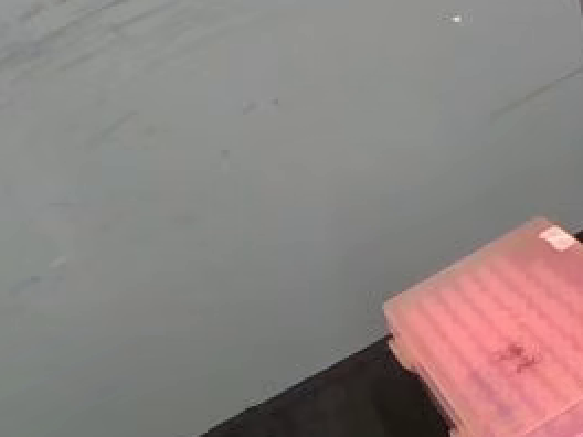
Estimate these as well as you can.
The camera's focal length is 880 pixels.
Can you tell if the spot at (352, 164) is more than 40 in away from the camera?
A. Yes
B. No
B. No
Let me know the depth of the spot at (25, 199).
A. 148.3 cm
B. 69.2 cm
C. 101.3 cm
B. 69.2 cm
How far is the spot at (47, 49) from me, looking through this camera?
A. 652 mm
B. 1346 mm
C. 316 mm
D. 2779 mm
A. 652 mm
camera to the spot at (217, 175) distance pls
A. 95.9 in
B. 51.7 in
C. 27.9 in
C. 27.9 in
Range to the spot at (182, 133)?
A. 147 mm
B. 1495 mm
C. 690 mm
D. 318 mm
C. 690 mm
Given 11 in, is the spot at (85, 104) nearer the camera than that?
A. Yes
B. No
B. No
